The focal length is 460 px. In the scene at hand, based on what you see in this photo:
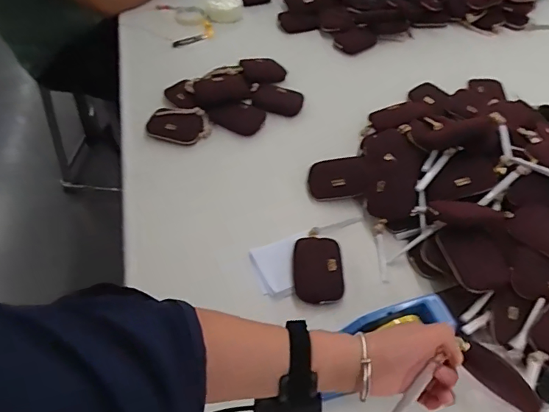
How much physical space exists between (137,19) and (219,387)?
1133mm

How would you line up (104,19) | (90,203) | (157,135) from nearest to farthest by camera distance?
(157,135) < (104,19) < (90,203)

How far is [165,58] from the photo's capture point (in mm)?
1200

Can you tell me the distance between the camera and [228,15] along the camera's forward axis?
134.3 centimetres

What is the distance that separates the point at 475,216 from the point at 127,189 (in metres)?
0.640

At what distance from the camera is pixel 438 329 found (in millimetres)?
442

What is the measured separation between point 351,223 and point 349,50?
2.091ft

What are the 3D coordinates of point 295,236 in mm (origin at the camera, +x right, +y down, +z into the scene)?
(36, 53, 792)

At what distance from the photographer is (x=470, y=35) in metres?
1.318

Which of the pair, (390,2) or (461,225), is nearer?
(461,225)

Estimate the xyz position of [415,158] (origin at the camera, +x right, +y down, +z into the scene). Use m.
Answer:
(0.268, -0.090, 0.866)

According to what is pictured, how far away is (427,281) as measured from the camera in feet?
2.512

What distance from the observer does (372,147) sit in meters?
0.915

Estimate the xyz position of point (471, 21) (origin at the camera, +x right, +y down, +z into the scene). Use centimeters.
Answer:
(59.0, -55.3, 136.6)

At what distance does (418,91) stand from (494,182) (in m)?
0.376

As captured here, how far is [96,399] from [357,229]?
0.607 m

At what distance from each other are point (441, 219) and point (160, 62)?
82.3 cm

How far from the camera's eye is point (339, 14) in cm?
132.1

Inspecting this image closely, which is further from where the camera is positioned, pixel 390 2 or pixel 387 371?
pixel 390 2

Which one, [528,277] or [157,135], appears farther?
[157,135]

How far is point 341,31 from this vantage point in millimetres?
1289

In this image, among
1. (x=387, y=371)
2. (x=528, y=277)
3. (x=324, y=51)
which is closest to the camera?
(x=387, y=371)

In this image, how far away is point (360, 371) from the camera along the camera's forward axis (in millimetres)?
440
